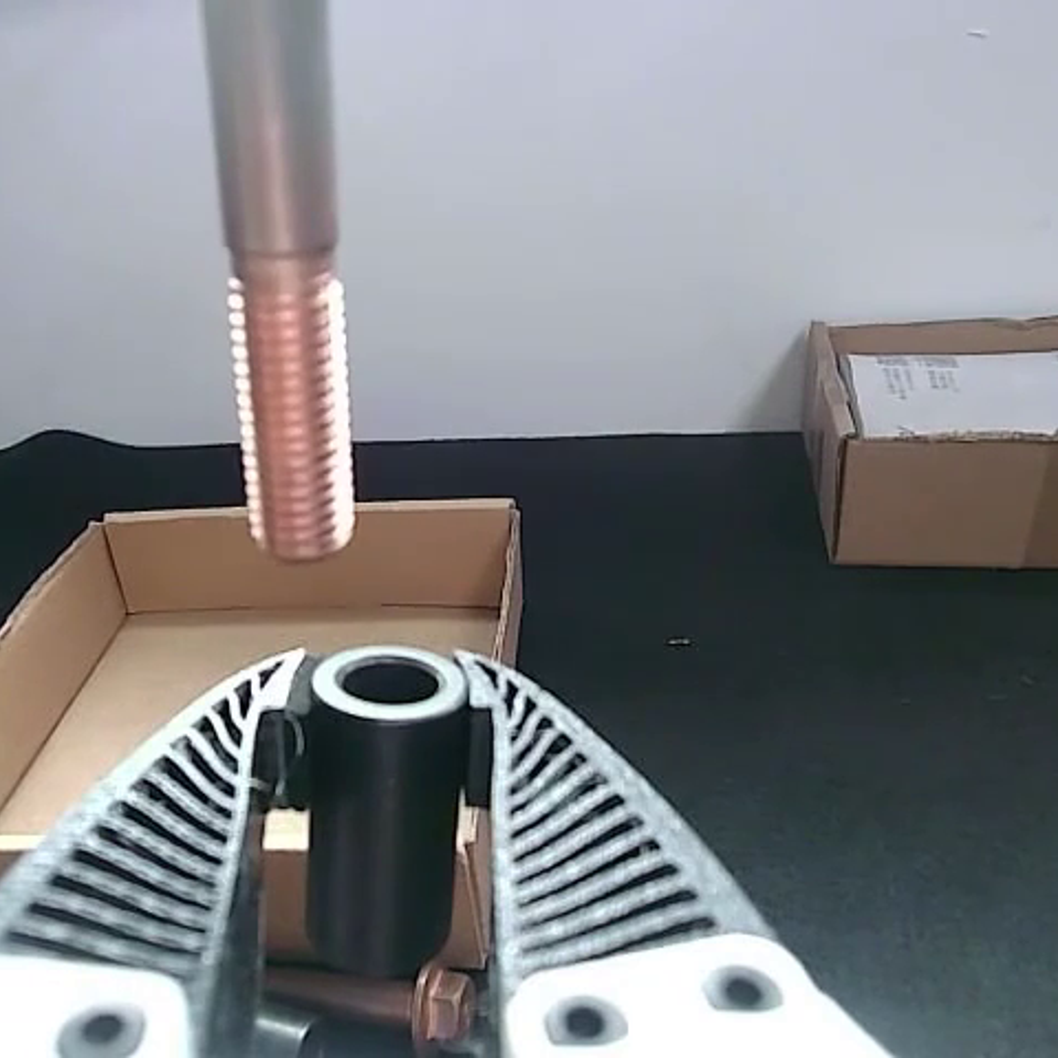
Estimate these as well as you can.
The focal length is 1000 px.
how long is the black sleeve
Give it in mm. 42 mm.
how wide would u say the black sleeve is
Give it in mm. 18 mm.
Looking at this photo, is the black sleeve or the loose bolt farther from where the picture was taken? The loose bolt.
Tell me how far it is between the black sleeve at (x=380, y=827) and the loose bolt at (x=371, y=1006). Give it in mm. 137 mm.
